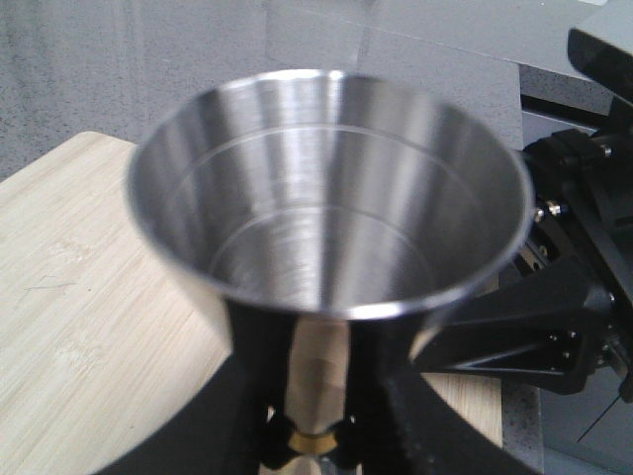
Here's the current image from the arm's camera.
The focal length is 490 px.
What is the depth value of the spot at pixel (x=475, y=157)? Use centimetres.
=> ~8.7 cm
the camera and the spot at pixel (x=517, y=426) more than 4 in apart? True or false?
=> true
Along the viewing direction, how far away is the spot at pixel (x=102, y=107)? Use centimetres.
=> ~39.4 cm
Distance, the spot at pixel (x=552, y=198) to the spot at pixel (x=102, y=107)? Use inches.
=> ~13.4 in
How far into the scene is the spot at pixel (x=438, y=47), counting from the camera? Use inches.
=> ~26.3 in
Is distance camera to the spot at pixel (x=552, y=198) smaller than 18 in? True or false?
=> true
